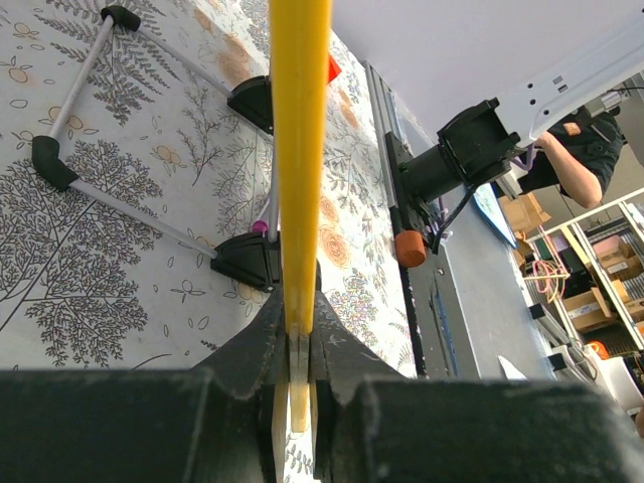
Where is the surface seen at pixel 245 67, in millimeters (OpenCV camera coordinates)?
(-71, -159, 393)

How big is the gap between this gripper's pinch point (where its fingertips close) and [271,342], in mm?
55

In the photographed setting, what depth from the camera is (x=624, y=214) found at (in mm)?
3945

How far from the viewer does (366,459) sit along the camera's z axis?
0.030 meters

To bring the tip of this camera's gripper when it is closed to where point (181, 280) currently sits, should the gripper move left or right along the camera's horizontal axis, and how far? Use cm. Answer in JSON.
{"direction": "left", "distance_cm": 6.4}

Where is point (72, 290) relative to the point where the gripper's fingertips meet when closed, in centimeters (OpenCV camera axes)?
(-9.4, 0.0, 2.4)

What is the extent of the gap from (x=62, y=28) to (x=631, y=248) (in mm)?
4613

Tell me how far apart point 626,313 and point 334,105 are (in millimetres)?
4075

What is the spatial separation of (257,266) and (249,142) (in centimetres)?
12.9

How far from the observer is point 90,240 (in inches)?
7.43

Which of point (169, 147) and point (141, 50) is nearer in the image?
point (169, 147)

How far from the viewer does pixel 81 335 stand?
6.55 inches

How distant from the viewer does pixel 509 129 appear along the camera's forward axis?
1.625 feet

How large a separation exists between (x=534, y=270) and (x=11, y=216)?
15.394ft

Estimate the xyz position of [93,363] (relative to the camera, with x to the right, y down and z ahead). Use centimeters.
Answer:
(-9.0, 4.8, 16.5)

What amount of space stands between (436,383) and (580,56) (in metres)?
0.527

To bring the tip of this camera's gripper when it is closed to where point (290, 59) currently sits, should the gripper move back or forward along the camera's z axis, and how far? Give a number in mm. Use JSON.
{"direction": "back", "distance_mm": 98}

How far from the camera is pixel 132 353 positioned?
0.180m

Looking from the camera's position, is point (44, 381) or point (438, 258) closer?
point (44, 381)

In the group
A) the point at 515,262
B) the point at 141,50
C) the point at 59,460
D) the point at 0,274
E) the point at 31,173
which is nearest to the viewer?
the point at 59,460

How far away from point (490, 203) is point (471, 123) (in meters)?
0.573

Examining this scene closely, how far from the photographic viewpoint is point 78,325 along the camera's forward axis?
16.8 centimetres

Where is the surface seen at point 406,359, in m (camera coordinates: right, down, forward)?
(0.072, 0.103, 0.377)

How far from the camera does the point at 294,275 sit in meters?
0.081

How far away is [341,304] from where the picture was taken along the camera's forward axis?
1.100 ft

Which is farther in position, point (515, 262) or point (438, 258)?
point (515, 262)

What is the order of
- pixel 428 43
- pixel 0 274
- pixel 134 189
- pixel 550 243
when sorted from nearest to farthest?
pixel 0 274
pixel 134 189
pixel 428 43
pixel 550 243
